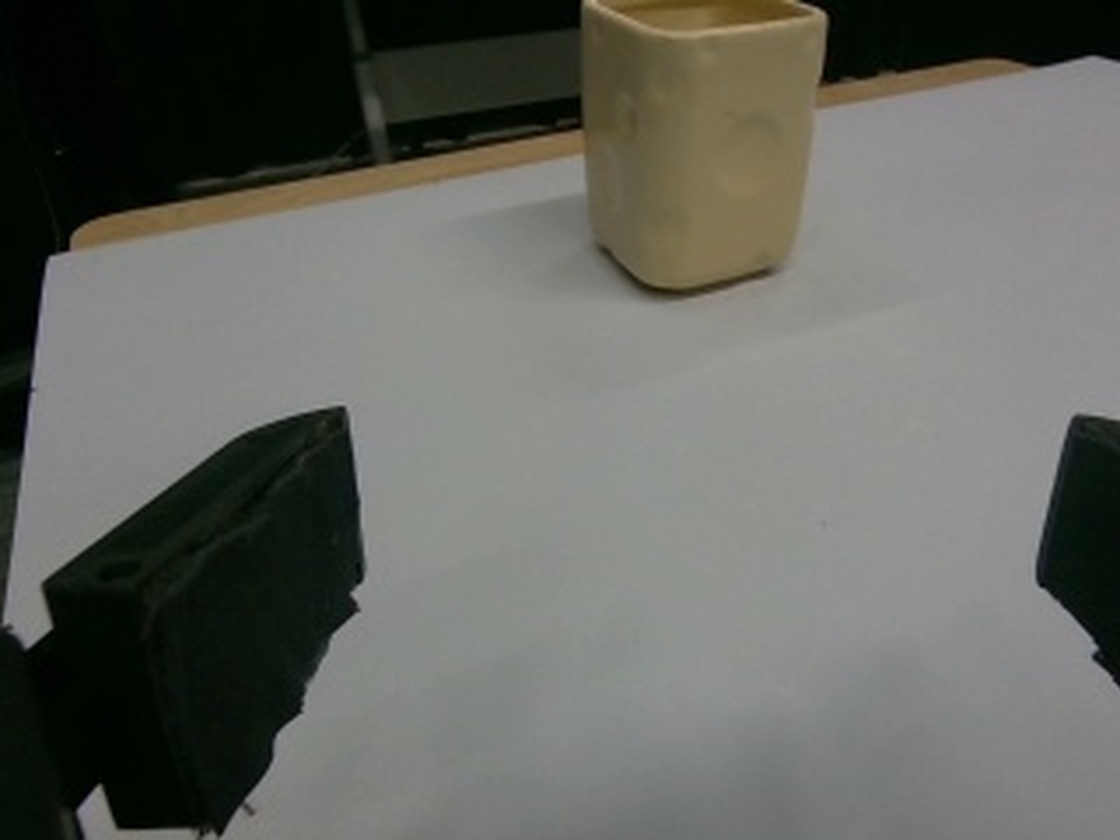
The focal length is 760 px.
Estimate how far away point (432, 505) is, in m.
0.245
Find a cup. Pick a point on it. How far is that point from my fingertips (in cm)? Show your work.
Where the fingertips would meet: at (694, 471), depth ≈ 11.4 cm
Cup: at (698, 64), depth ≈ 27.8 cm
Ahead = object depth − fingertip depth = 27.8 − 11.4 = 16.4 cm
Right of the fingertips ≈ 1.5 cm
Down from the fingertips ≈ -13.8 cm
Distance = √(ahead² + right² + down²) = √(16.4² + 1.5² + (-13.8)²) = 21.5 cm
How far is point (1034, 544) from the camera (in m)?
0.232
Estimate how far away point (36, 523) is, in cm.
23.9
